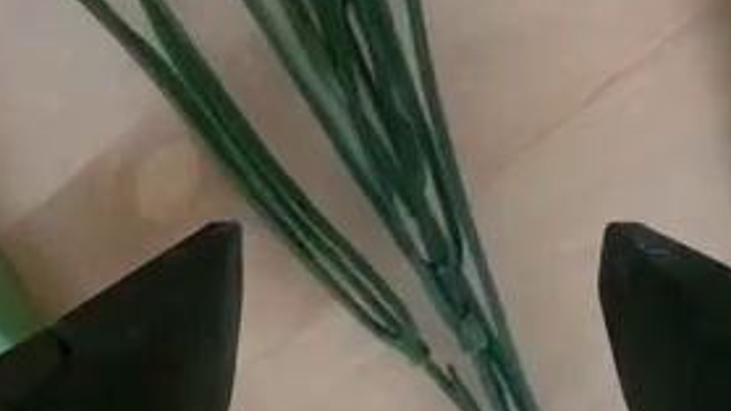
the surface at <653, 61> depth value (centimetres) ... 14.9
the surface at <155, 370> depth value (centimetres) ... 7.4
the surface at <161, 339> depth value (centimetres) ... 7.5
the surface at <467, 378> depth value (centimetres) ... 15.8
